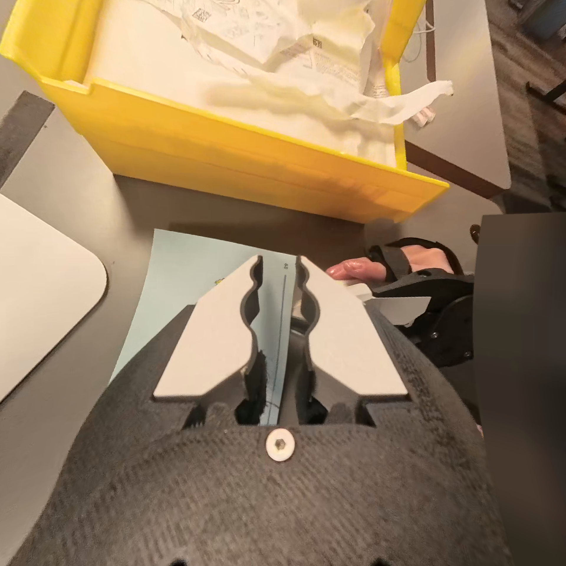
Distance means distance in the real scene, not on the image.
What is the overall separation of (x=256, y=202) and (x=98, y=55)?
14.7 cm

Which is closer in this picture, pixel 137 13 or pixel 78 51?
pixel 78 51

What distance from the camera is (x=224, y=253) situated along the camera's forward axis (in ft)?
0.725

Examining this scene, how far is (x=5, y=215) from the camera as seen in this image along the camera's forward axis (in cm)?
17.2

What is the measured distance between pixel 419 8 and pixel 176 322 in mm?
371

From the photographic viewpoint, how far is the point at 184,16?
0.138 m

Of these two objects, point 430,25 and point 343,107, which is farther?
point 430,25

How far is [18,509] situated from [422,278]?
0.282 metres

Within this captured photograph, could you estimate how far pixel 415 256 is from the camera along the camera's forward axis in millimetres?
196

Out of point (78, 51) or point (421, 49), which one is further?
point (421, 49)

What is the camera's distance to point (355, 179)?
0.623ft

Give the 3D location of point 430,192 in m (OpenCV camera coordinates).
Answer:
(0.125, -0.077, 0.201)

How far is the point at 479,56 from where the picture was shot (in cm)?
47.4

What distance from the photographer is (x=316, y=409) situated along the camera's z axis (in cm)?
20.9

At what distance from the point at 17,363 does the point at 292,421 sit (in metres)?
0.199

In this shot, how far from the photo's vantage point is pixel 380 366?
71mm

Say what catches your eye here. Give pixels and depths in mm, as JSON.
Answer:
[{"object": "light-blue building-instruction booklet", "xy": [189, 275], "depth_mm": 206}, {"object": "grey tabletop", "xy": [76, 199], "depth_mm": 193}]

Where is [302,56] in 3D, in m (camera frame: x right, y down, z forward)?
(0.018, -0.206, 0.216)
